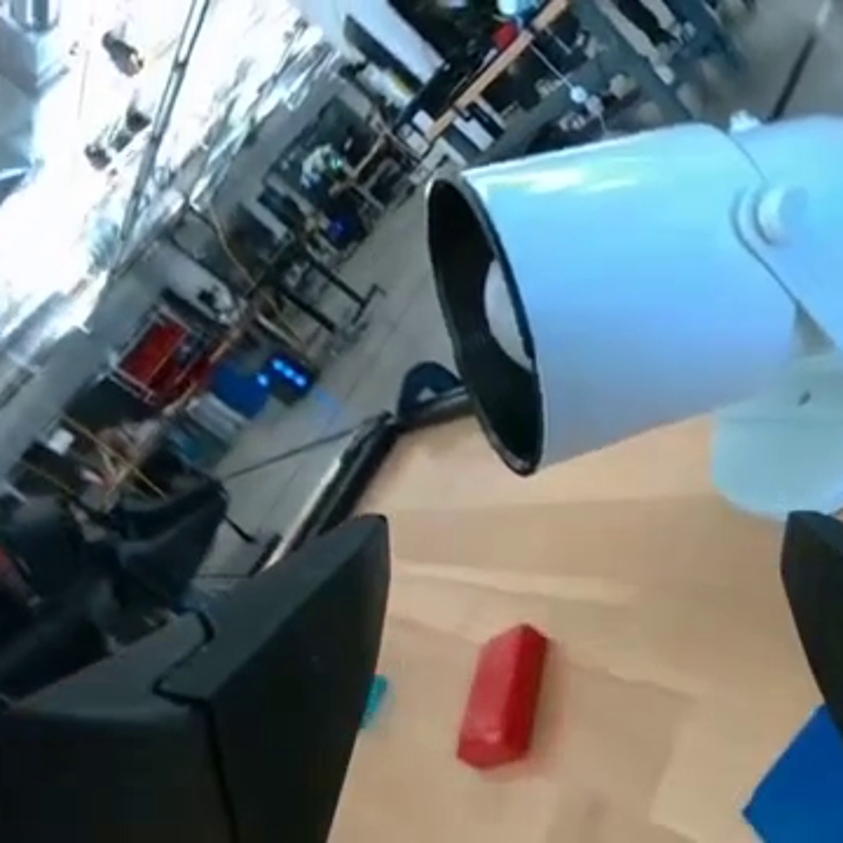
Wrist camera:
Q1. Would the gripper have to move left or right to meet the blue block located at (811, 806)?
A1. right

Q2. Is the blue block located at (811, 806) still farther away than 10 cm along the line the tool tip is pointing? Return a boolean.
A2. false

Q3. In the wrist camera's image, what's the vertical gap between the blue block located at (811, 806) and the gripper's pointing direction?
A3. down 12.2 cm

